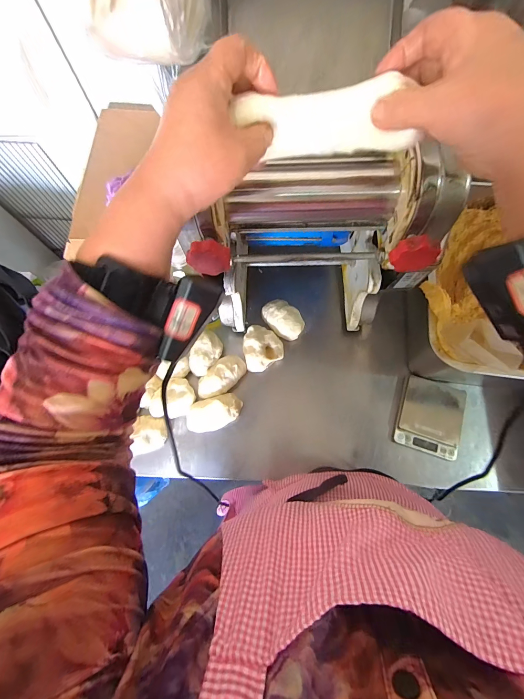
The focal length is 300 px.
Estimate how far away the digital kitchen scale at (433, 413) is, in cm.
53.2
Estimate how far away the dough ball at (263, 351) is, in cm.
59.2
